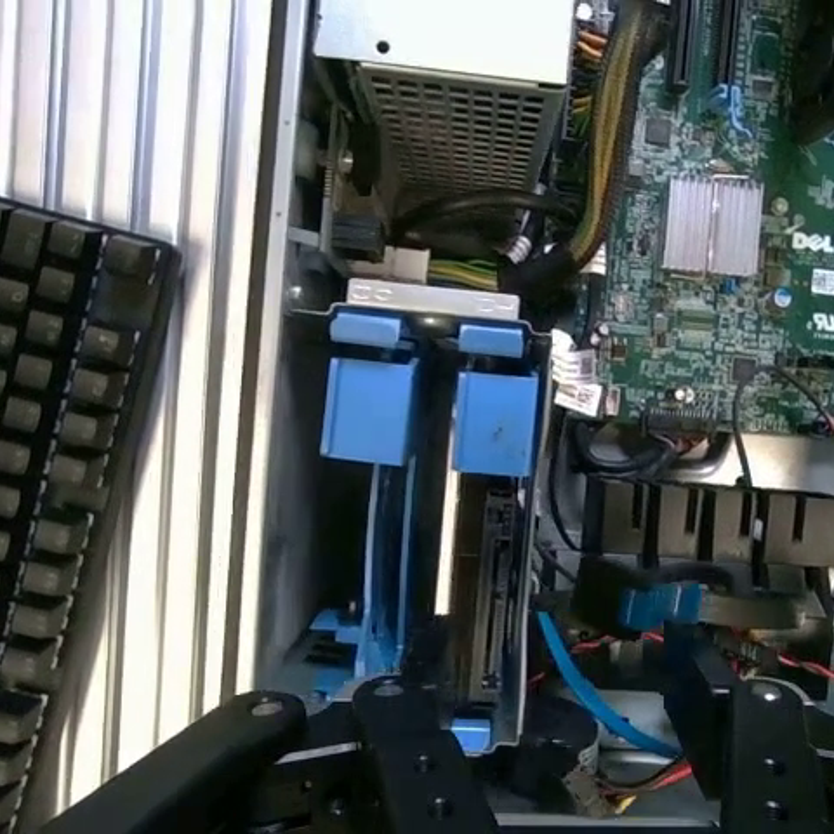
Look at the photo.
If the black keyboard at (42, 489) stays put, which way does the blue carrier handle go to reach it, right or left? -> left
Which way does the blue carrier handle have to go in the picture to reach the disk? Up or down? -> down
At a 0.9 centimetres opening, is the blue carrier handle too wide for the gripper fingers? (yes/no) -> Yes.
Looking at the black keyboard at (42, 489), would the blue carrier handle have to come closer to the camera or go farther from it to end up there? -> farther
